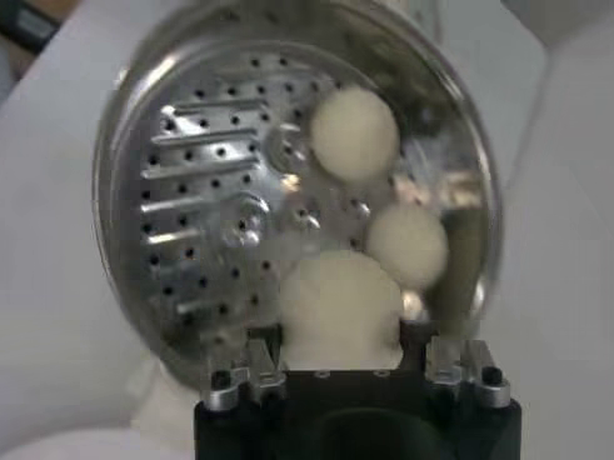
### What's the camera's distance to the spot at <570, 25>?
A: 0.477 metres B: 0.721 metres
B

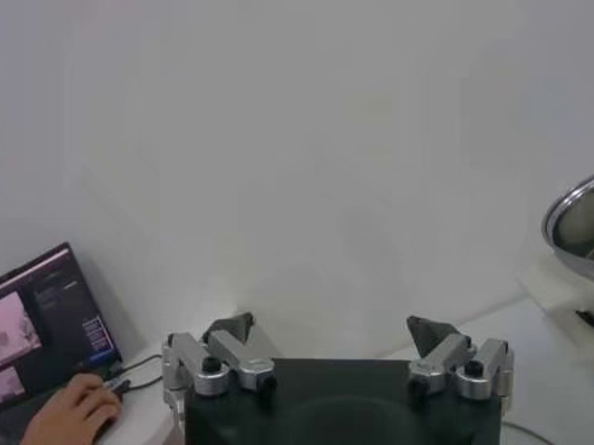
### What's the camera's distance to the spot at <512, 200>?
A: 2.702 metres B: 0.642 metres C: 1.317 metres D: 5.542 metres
B

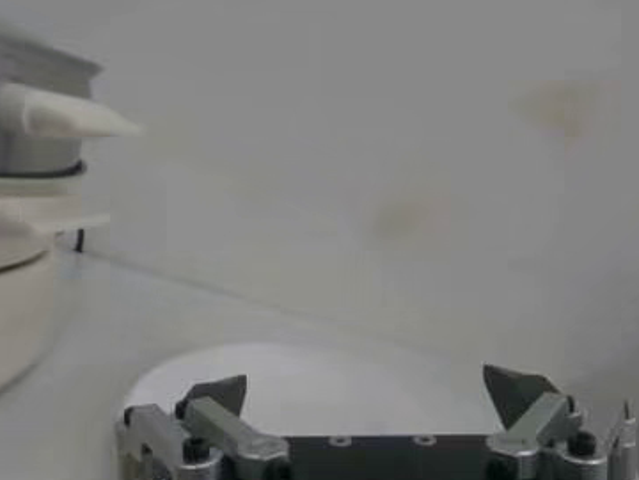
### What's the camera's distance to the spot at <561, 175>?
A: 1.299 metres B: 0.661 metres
B

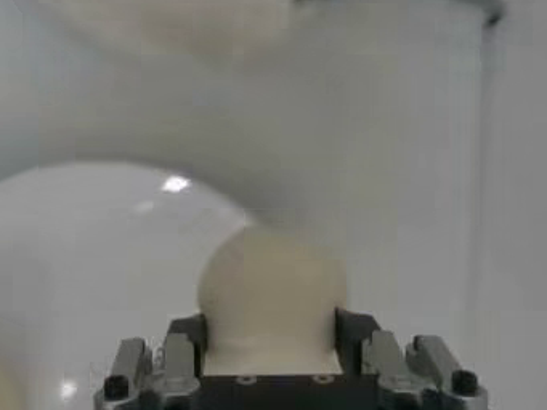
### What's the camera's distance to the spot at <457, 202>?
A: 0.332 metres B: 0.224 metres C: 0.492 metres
C

